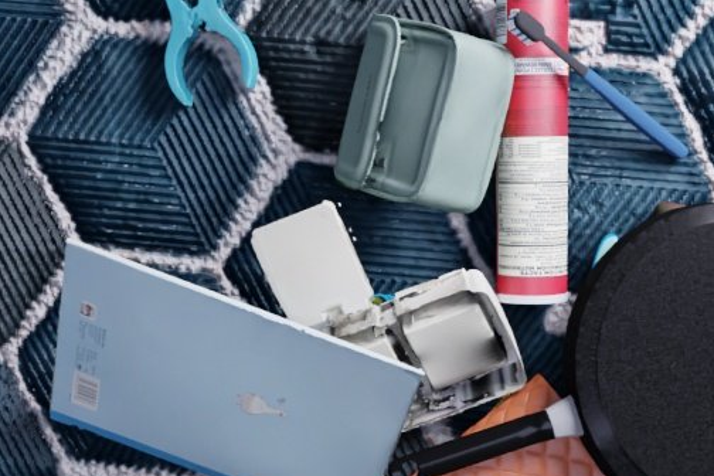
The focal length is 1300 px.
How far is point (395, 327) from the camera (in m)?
0.868
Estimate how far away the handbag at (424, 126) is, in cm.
88.5
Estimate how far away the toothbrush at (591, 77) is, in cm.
88.1
